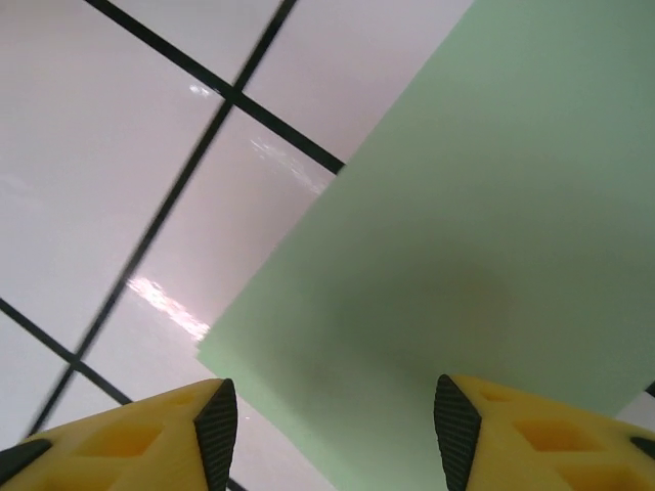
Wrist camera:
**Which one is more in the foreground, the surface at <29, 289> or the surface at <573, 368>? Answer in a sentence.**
The nearer to the camera, of the surface at <29, 289> and the surface at <573, 368>, is the surface at <573, 368>.

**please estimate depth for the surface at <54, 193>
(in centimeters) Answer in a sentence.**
The estimated depth of the surface at <54, 193> from the camera is 12.7cm.

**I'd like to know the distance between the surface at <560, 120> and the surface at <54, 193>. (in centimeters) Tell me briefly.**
Straight-line distance, the surface at <560, 120> to the surface at <54, 193>: 14.8cm.

